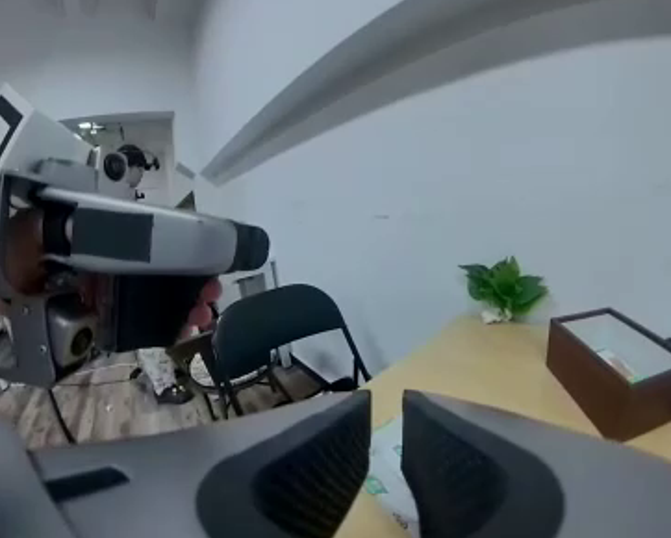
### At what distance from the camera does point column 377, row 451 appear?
11.8 inches

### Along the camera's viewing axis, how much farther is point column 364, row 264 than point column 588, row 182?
26.2 inches

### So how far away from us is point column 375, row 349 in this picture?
44.5 inches

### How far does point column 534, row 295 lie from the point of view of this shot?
20.2 inches

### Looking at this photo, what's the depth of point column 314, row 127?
44.5 inches

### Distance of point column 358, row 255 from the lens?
42.2 inches

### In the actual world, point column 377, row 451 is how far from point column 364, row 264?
31.3 inches

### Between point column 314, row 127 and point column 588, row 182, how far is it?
41.0 inches

